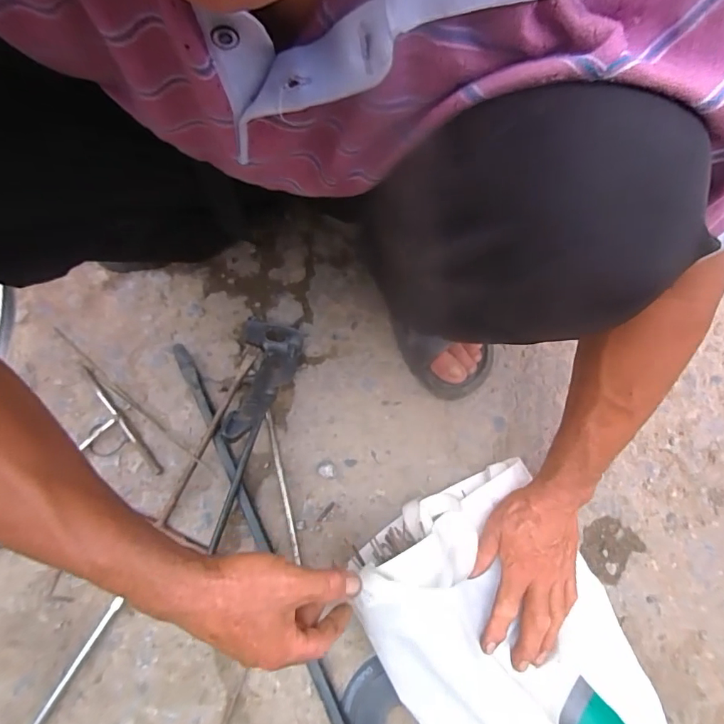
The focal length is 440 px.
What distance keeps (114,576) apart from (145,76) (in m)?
0.283

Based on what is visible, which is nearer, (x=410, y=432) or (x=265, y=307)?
(x=410, y=432)

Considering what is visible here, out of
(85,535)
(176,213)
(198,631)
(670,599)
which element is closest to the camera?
(85,535)

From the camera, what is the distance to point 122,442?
1.840 feet

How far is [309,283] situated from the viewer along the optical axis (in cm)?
63.3

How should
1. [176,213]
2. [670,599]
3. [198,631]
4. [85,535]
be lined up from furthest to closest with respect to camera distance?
1. [670,599]
2. [176,213]
3. [198,631]
4. [85,535]

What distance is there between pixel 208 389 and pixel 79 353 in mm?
186

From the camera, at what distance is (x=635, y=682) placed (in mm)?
399

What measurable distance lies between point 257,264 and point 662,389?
20.64 inches

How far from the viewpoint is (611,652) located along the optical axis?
1.370 ft

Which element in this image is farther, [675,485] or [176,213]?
[675,485]

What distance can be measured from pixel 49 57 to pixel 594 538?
63.9 centimetres

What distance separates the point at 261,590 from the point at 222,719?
0.276 metres

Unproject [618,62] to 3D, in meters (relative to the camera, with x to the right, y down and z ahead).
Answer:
(0.097, -0.113, 0.159)

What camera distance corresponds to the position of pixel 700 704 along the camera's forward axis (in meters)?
0.458

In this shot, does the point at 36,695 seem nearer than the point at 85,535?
No

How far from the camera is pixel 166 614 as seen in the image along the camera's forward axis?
0.293m

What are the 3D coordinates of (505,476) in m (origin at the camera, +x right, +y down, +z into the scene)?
(0.169, 0.133, 0.503)

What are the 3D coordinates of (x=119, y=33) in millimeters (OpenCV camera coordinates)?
(-108, -148, 200)

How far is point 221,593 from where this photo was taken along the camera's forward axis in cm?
29.9

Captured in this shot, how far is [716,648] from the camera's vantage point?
0.474m

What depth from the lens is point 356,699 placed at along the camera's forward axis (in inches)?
18.16

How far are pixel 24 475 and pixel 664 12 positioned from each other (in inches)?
14.91
